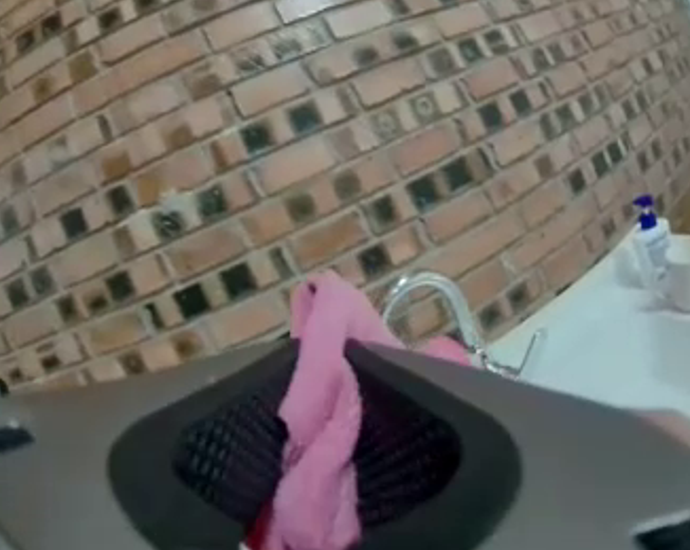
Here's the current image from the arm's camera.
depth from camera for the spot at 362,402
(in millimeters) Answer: 109
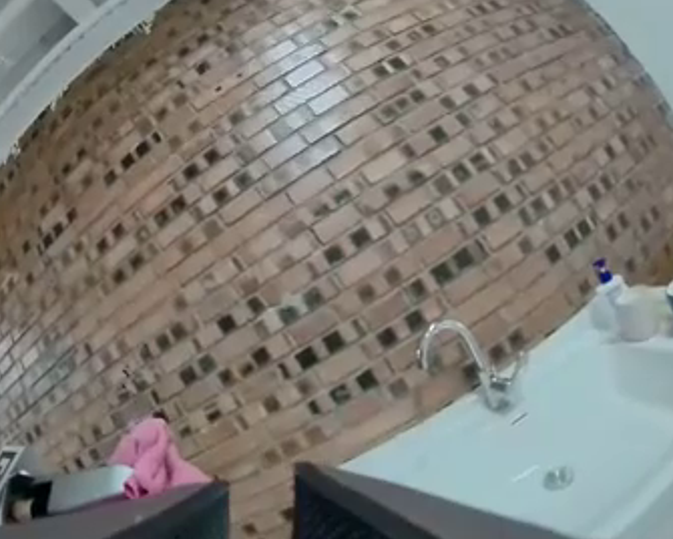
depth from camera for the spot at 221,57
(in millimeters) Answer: 847
